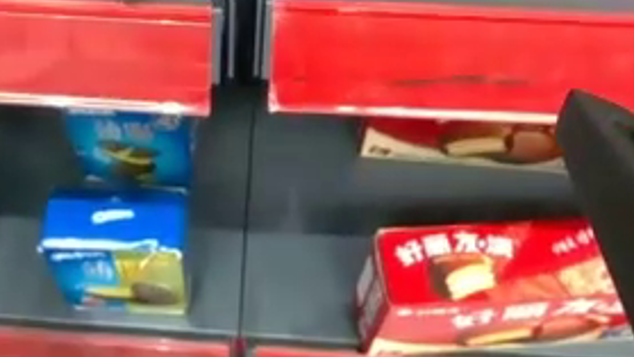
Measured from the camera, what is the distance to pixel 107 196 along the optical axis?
475mm

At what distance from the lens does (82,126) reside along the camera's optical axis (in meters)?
0.531

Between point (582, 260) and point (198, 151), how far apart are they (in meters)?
0.307

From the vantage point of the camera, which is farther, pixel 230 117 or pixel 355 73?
pixel 230 117

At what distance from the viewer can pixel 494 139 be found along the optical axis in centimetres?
60.4

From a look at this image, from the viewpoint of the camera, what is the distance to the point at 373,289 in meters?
0.518

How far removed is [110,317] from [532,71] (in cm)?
40.7

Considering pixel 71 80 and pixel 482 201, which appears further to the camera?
pixel 482 201

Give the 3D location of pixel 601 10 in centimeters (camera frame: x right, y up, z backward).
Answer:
(8.7, 5.2, -23.9)

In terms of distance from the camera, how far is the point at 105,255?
47.2 cm

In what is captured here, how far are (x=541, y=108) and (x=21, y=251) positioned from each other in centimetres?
45.0

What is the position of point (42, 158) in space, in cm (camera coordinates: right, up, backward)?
(-23.4, 1.7, -60.9)

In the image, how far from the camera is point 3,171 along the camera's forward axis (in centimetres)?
60.3

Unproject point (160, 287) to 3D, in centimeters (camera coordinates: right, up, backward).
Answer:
(-11.0, -7.6, -51.5)

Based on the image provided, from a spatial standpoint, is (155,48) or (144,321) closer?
(155,48)

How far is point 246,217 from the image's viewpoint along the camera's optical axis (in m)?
0.607

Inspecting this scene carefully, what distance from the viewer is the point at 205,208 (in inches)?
23.94

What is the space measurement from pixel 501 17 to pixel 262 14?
0.074 m

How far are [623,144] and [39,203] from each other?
55.1 cm

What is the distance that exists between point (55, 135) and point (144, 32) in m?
0.421

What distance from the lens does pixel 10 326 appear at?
1.805 ft
